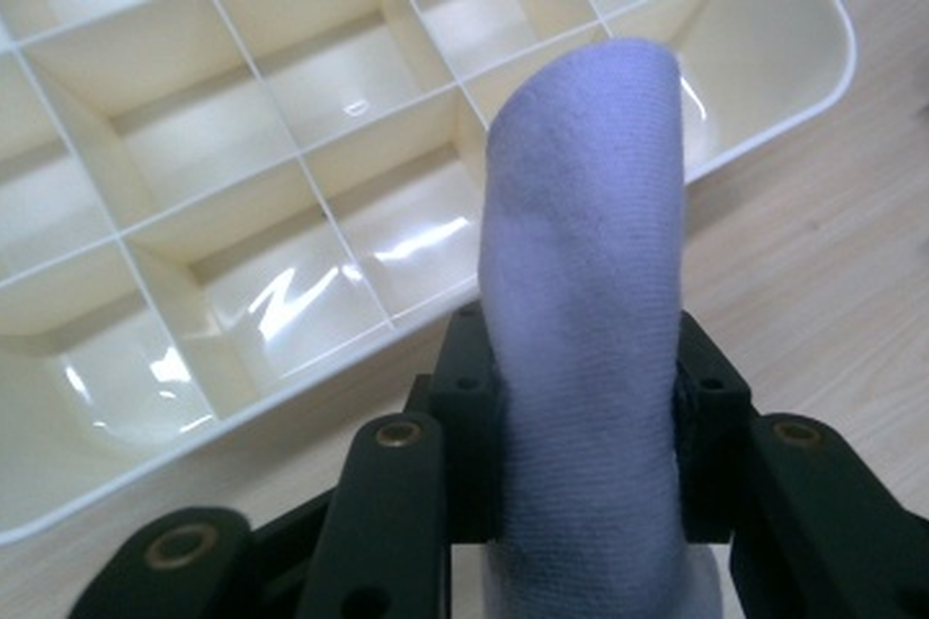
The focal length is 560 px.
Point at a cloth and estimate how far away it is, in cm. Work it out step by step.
Location: (592, 558)
Endpoints: (492, 332), (678, 327)
Size in the image = sqrt((678 - 492)**2 + (332 - 327)**2) = 186 px
Actual size ~ 2.8 cm
Distance from the camera = focal length * actual size / size in the image = 560 * 2.8 / 186 = 8.4 cm
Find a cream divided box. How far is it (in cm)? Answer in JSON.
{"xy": [205, 174], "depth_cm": 21.2}
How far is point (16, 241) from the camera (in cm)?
19.8
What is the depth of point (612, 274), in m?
0.080
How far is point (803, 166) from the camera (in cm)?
26.1
